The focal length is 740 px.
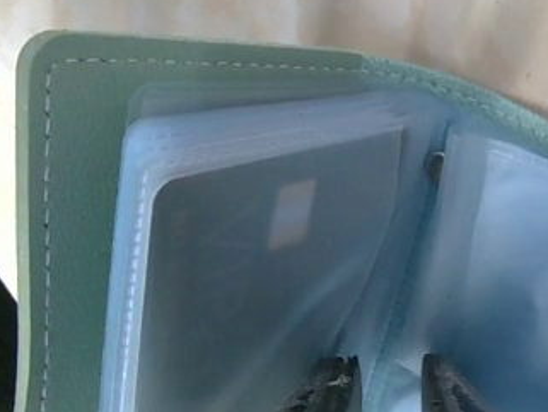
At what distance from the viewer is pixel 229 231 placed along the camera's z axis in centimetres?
10.8

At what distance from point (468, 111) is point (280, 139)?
41 mm

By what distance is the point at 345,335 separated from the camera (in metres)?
0.141

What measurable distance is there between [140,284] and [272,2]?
0.284 ft

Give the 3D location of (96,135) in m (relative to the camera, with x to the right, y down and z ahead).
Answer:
(-0.022, -0.009, 0.100)

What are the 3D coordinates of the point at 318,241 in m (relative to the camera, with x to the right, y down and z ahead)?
(0.008, 0.006, 0.124)

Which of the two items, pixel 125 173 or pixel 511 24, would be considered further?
pixel 511 24

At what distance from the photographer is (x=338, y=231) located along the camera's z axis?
12.7cm

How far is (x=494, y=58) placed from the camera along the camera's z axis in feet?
0.420

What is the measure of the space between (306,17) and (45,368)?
88mm

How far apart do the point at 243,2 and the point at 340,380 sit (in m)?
0.090

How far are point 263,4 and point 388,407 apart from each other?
9.1 cm

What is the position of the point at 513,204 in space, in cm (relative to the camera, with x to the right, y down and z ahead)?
(4.1, 0.0, 12.3)

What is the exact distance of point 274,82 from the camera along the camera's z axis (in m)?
0.120

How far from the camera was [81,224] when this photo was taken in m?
0.102

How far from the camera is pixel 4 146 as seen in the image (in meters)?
0.265

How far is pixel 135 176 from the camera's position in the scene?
0.095m

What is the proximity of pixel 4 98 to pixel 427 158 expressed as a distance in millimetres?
169

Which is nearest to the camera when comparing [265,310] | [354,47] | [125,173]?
[125,173]

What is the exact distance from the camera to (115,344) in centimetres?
10.3

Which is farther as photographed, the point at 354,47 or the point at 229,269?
the point at 354,47

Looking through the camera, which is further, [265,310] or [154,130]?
[265,310]

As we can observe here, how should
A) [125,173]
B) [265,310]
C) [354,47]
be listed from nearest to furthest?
[125,173] < [265,310] < [354,47]
